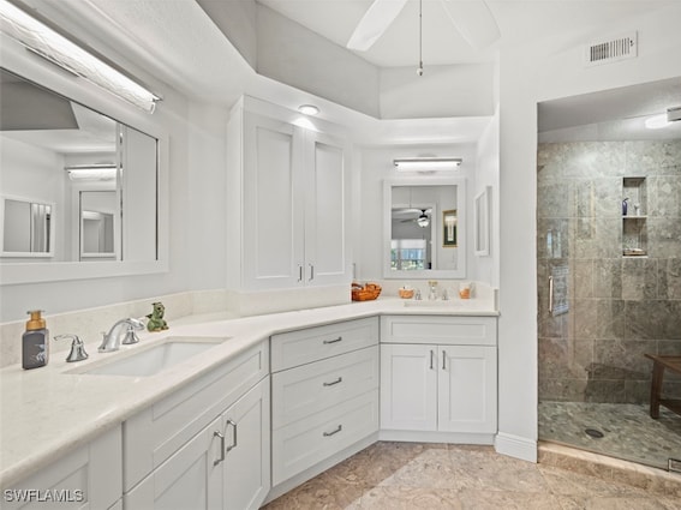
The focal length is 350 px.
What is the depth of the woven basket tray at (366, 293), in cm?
292.4
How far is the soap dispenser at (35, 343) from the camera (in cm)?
123.3
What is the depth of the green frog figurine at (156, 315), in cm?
181.1
